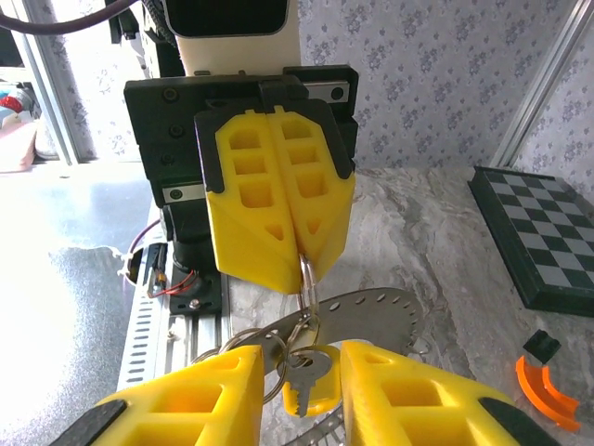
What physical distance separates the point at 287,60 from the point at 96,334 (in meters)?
0.442

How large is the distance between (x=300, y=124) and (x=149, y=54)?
0.657 feet

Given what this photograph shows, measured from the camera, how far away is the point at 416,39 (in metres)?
0.713

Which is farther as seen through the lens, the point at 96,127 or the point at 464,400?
the point at 96,127

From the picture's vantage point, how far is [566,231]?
64.5cm

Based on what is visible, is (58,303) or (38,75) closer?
(58,303)

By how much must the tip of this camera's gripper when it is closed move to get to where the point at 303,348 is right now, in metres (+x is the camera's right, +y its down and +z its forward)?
(0.001, 0.011, 0.040)

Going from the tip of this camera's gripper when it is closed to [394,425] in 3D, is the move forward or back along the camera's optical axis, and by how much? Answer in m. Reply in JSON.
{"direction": "back", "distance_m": 0.037}

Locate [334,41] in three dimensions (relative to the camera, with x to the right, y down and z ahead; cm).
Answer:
(6.9, -34.6, 68.6)

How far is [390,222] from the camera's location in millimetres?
681

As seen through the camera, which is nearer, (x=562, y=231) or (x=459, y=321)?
(x=459, y=321)

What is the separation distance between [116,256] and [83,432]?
0.553 metres

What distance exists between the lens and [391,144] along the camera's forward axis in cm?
86.5

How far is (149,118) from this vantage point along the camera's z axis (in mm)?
144

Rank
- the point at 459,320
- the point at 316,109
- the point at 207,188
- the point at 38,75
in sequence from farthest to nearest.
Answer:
the point at 38,75 → the point at 459,320 → the point at 316,109 → the point at 207,188

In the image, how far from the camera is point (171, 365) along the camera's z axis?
1.423 feet

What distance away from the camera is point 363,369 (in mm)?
75

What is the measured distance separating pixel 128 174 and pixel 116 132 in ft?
0.287

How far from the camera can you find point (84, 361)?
0.427m

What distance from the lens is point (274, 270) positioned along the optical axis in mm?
113

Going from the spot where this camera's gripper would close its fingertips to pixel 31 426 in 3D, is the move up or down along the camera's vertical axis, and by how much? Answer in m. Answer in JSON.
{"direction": "down", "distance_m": 0.174}

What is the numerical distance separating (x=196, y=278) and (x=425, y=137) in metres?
0.640

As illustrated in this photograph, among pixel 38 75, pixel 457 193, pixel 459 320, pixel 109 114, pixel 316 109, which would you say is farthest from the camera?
pixel 457 193

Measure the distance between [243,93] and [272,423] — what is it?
366 mm

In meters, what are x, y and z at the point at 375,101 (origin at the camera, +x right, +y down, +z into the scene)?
(0.167, -0.264, 0.784)

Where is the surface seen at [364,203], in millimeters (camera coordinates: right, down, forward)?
(132, -41, 724)

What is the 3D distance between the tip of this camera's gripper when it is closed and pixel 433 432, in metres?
0.040
